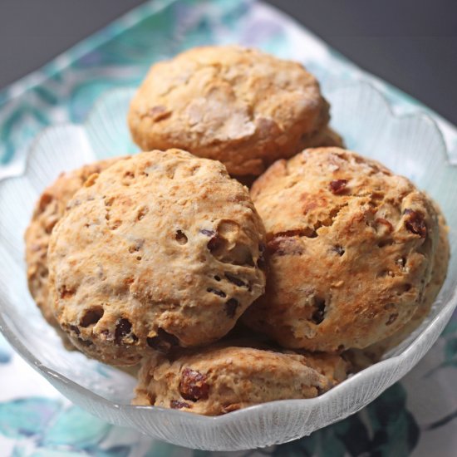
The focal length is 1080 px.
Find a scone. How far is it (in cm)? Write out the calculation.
Pixel: (154, 256)
Edges: (60, 322), (248, 193)
Apparent size = sqrt((248 - 60)**2 + (322 - 193)**2) = 228 px
Actual size ~ 7.3 cm
Distance from the camera = focal length * actual size / apparent size = 1080 * 7.3 / 228 = 34.6 cm
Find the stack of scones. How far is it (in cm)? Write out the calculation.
Pixel: (234, 243)
Edges: (25, 236), (447, 246)
Apparent size = sqrt((447 - 25)**2 + (246 - 236)**2) = 422 px
Actual size ~ 13.9 cm
Distance from the camera = focal length * actual size / apparent size = 1080 * 13.9 / 422 = 35.6 cm
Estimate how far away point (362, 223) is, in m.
0.355
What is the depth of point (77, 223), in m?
0.361
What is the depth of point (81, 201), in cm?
37.1
